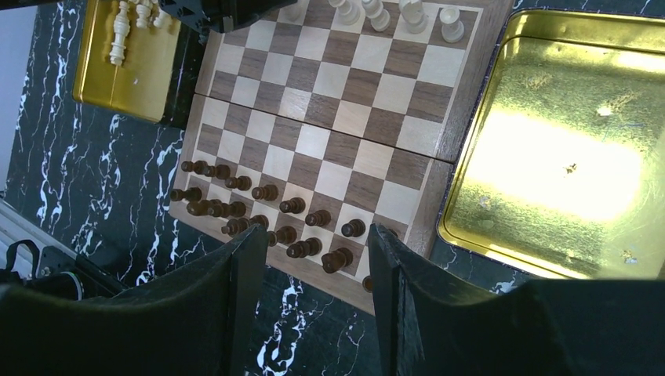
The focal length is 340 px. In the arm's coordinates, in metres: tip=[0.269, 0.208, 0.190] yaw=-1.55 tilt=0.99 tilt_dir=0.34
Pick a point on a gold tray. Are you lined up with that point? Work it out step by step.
Gold tray: at (555, 201)
Going straight down, the gripper lands at: (398, 219)
Offset right in the image ≈ 0.115 m
Offset up in the image ≈ 0.014 m
Image right, in the arm's axes = (cos(yaw), sin(yaw)) = (cos(-1.55), sin(-1.55)) = (0.021, -1.000)
Image up, in the arm's axes = (-sin(yaw), cos(yaw)) = (1.000, 0.021)
Move = offset right × image right + offset up × image up = 0.115 × (0.021, -1.000) + 0.014 × (1.000, 0.021) = (0.016, -0.115) m
Goal = tip + move = (0.269, 0.208) + (0.016, -0.115) = (0.285, 0.093) m
Length of the move = √(0.016² + (-0.115)²) = 0.116 m
Lined up (within 0.02 m)? 0.116 ≥ 0.02, so no
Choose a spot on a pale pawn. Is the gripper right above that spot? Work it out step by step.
Pale pawn: at (379, 21)
Going straight down, the gripper lands at: (398, 219)
Offset right in the image ≈ -0.010 m
Offset up in the image ≈ 0.164 m
Image right, in the arm's axes = (cos(yaw), sin(yaw)) = (cos(-1.55), sin(-1.55)) = (0.021, -1.000)
Image up, in the arm's axes = (-sin(yaw), cos(yaw)) = (1.000, 0.021)
Move = offset right × image right + offset up × image up = -0.010 × (0.021, -1.000) + 0.164 × (1.000, 0.021) = (0.164, 0.013) m
Goal = tip + move = (0.269, 0.208) + (0.164, 0.013) = (0.433, 0.221) m
Length of the move = √(0.164² + 0.013²) = 0.165 m
Lined up (within 0.02 m)? 0.165 ≥ 0.02, so no
